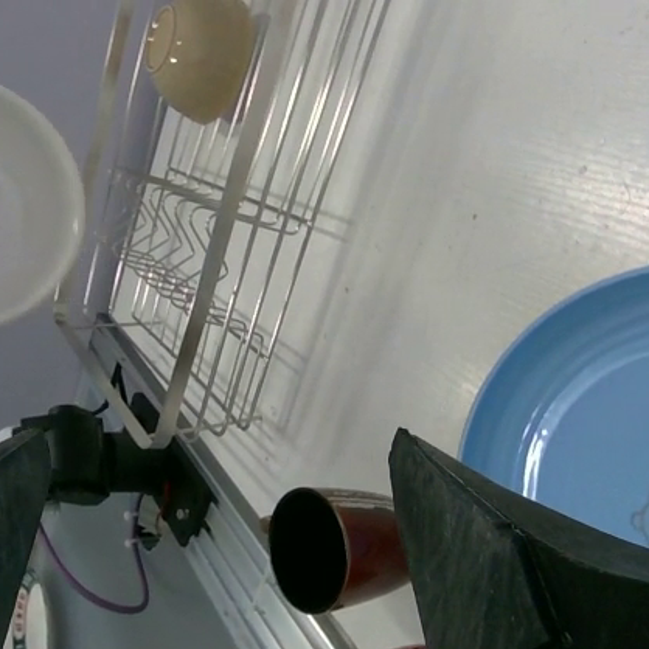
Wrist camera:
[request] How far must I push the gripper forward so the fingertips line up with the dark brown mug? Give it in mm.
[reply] 36 mm.
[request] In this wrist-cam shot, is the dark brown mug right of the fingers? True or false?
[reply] True.
